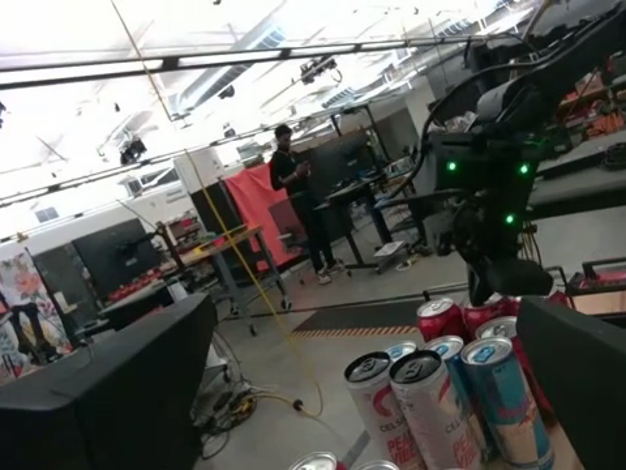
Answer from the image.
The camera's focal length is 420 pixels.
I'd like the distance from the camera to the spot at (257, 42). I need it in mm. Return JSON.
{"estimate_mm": 4432}
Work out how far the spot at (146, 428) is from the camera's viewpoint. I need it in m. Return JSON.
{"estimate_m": 0.077}
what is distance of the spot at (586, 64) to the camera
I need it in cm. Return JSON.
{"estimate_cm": 44.1}
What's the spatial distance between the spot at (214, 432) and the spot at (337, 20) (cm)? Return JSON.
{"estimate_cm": 431.3}
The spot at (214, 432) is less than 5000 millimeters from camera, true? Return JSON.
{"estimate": true}
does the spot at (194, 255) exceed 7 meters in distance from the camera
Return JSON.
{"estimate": false}
